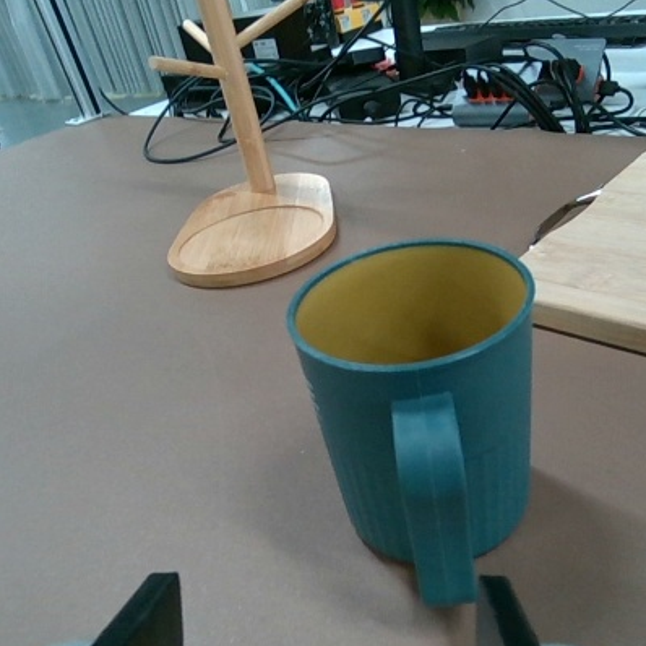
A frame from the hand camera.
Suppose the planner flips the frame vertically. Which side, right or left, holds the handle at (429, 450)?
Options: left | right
right
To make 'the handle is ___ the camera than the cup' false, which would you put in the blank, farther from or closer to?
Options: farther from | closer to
farther from
